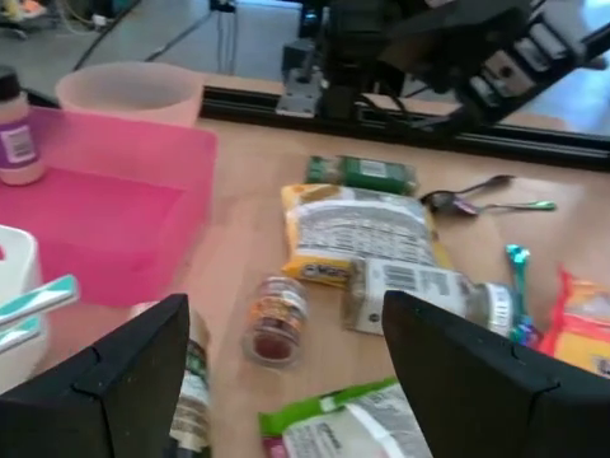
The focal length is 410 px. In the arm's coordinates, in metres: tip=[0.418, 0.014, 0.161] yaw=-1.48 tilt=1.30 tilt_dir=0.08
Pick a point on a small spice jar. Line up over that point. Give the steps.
Small spice jar: pixel (271, 342)
Where the gripper would land: below the image
Error right in the image ~ 0.014 m
Error up in the image ~ 0.098 m
Image right, in the arm's axes = (cos(yaw), sin(yaw)) = (cos(-1.48), sin(-1.48)) = (0.091, -0.996)
Image up, in the arm's axes = (-sin(yaw), cos(yaw)) = (0.996, 0.091)
Move = error right * image right + error up * image up = 0.014 * (0.091, -0.996) + 0.098 * (0.996, 0.091) = (0.099, -0.005) m
Target = tip + move = (0.418, 0.014) + (0.099, -0.005) = (0.517, 0.009) m
Distance to move = sqrt(0.099**2 + (-0.005)**2) = 0.099 m
Lined up already (within 0.02 m)? 0.099 >= 0.02, so no
